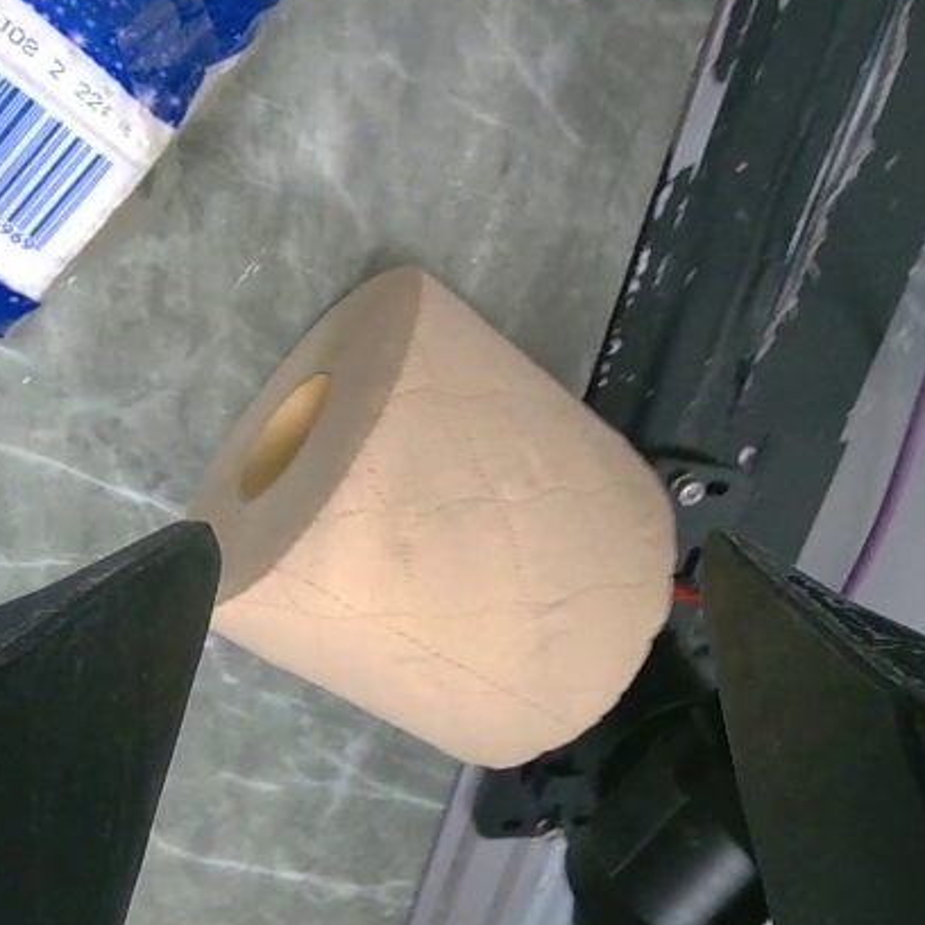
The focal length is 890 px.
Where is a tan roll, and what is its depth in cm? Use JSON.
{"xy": [452, 545], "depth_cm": 21.3}
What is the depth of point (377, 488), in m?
0.20
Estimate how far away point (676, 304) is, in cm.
32.6
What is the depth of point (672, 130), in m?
0.30
